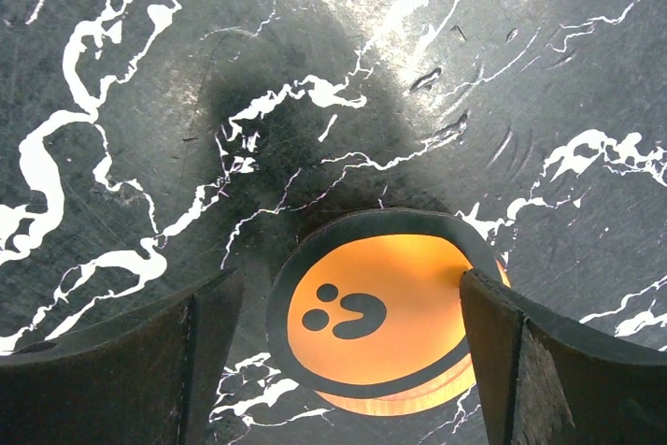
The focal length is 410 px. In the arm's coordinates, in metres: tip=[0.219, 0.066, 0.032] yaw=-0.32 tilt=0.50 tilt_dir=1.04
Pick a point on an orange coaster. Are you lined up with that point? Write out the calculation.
Orange coaster: pixel (367, 341)
Spot straight below the gripper: (348, 276)
Gap right in the image: about 0.006 m
Gap up in the image: about -0.028 m
Image right, in the arm's axes = (cos(yaw), sin(yaw)) = (cos(-0.32), sin(-0.32)) = (0.949, -0.315)
Image up, in the arm's axes = (-sin(yaw), cos(yaw)) = (0.315, 0.949)
Move = gap right * image right + gap up * image up = 0.006 * (0.949, -0.315) + (-0.028) * (0.315, 0.949) = (-0.003, -0.028) m
Goal = tip + move = (0.219, 0.066) + (-0.003, -0.028) = (0.216, 0.038) m
Length of the move = sqrt((-0.003)^2 + (-0.028)^2) = 0.028 m
Lined up (within 0.02 m)? 0.028 >= 0.02, so no
